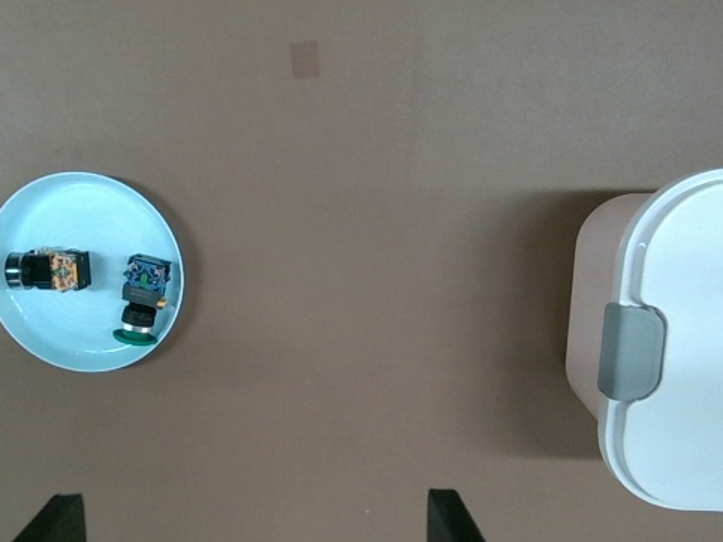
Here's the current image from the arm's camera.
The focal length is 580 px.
With the blue-bodied switch at <144, 300> and the light blue plate at <24, 339> compared, the object at the greater distance from the fingertips is the light blue plate.
Comparing the white lidded box at <711, 339> and the orange switch at <45, 270>, the object at the smaller distance from the gripper's fingertips is the white lidded box.
